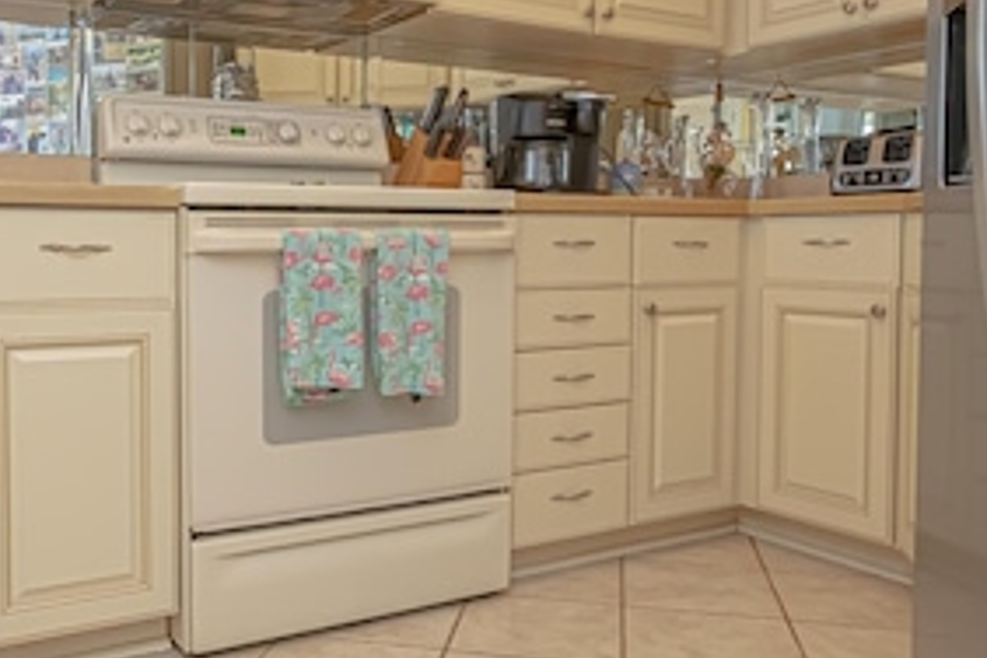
Q: What size is the white electric range at pixel <341, 453> along its longest edge?
A: Around 114 cm, longest side.
Q: What's the white electric range at pixel <341, 453>'s width?
A: Around 72 cm across.
Q: How much is the width of the floral patterned towel at pixel <323, 316>?
A: 17 cm wide.
Q: Next, the distance between the floral patterned towel at pixel <323, 316> and the white electric range at pixel <341, 453>.
A: About 31 cm apart.
